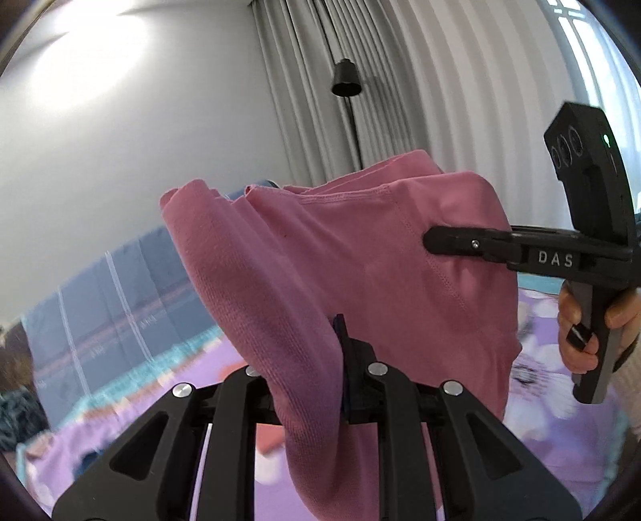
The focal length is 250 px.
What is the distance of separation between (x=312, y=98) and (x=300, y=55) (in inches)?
11.47

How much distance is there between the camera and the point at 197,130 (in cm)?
109.0

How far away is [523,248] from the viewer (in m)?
0.112

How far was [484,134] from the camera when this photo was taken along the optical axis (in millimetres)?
705

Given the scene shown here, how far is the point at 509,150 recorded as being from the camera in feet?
2.152

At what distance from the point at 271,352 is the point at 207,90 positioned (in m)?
1.551

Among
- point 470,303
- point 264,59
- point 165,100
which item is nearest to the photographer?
point 470,303

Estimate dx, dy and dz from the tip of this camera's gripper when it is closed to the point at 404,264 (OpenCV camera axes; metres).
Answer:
(0.057, -0.032, 0.026)

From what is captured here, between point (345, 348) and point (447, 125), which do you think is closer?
point (345, 348)

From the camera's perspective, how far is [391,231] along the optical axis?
6.20 inches

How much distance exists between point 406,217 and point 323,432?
0.137 metres

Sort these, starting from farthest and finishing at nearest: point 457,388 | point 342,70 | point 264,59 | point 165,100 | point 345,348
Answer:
point 264,59 > point 165,100 > point 342,70 > point 345,348 > point 457,388

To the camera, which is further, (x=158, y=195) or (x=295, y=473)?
(x=158, y=195)

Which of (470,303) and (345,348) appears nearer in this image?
(345,348)

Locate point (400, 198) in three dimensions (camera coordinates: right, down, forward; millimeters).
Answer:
(55, -42, 158)

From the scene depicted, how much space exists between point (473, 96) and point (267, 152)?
1.178 metres

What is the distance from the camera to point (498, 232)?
0.120 metres

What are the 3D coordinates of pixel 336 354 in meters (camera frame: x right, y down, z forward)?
(0.006, 0.032, 0.081)

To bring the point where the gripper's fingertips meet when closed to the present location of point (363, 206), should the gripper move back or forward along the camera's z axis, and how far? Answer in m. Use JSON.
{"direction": "forward", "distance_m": 0.026}

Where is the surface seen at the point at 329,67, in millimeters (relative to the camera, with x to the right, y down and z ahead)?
(57, -981, 973)

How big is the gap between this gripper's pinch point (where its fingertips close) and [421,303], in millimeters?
77

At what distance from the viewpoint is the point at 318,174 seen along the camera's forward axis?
140.3 cm

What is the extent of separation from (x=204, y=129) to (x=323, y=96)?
66.5 centimetres

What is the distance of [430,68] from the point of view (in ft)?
2.299

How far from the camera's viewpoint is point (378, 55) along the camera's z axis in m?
0.758

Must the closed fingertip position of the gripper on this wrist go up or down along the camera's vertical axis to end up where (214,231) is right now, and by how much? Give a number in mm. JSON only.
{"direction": "up", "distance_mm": 44}

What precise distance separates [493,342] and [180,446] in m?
0.198
